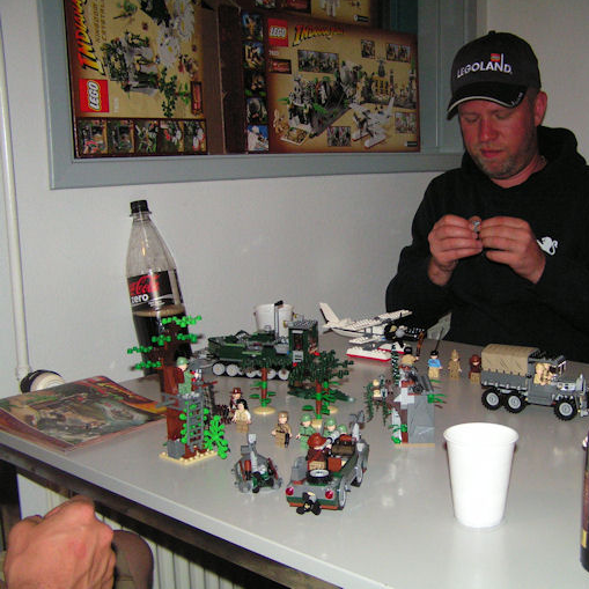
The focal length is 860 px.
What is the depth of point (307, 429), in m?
1.036
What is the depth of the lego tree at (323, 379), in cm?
112.0
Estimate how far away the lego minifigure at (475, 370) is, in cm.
132.1
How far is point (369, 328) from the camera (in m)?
1.451
